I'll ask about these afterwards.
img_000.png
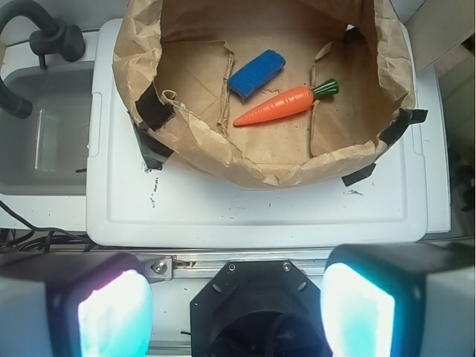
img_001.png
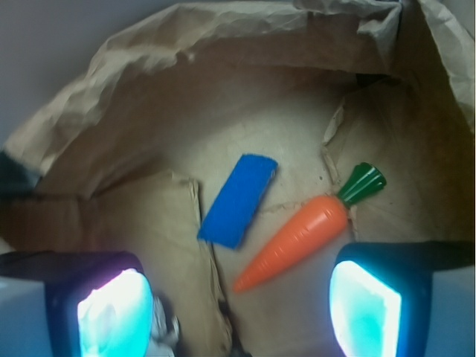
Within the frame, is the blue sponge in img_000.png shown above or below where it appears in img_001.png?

Above

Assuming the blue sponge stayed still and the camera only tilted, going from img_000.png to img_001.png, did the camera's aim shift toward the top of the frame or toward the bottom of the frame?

Toward the top of the frame

